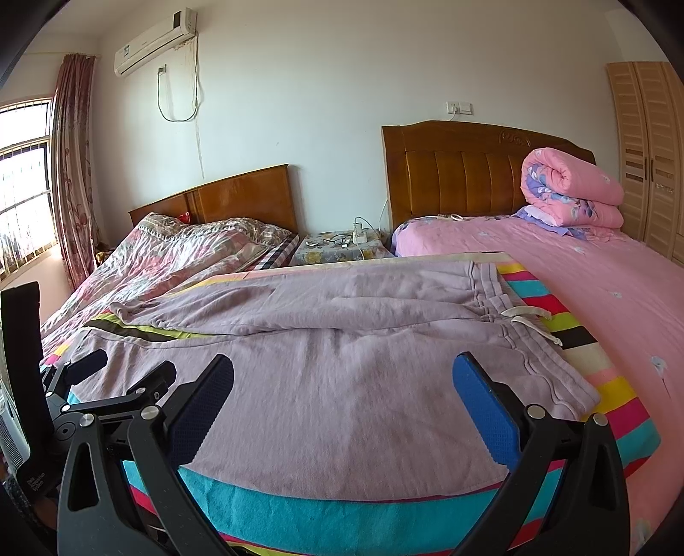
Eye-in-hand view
nearer item, the spot at (538, 383) vs the nightstand seen at (342, 250): spot at (538, 383)
the spot at (161, 206) depth (metres): 1.66
distance from the white drawstring seen at (529, 312) to the nightstand seen at (342, 250) (metres): 1.12
camera-to-waistband seen at (552, 377) distance (metres): 0.23
camera-to-spot at (374, 129) distance (metres): 1.46
camera-nearest of the spot at (367, 130) and the white drawstring seen at (529, 312): white drawstring seen at (529, 312)
true distance the waistband seen at (552, 377) to the spot at (538, 383) (metres): 0.03
